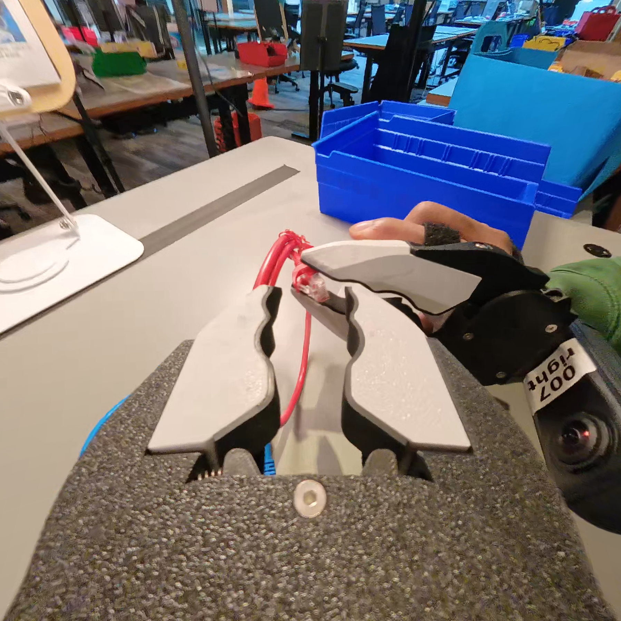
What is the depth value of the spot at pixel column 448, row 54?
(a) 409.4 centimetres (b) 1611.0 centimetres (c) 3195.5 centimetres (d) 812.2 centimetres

a

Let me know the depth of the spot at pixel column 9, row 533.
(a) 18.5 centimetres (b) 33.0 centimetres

a

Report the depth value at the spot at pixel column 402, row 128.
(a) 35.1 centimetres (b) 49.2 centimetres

b

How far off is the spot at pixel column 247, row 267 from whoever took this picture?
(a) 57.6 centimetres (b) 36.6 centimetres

b

